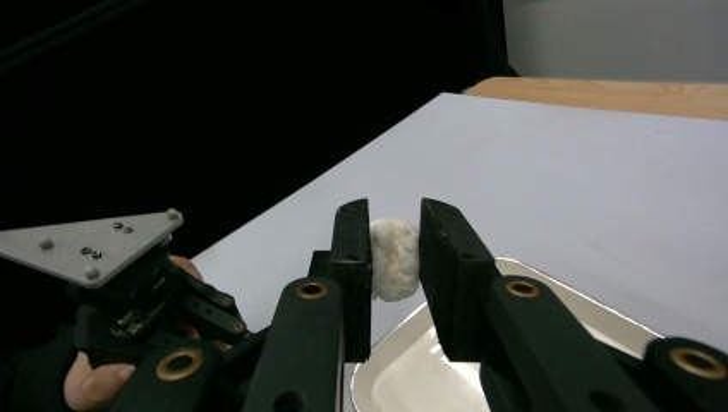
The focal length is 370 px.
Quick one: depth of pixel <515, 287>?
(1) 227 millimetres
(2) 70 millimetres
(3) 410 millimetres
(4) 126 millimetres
2
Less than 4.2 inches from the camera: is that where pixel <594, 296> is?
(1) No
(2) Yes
1
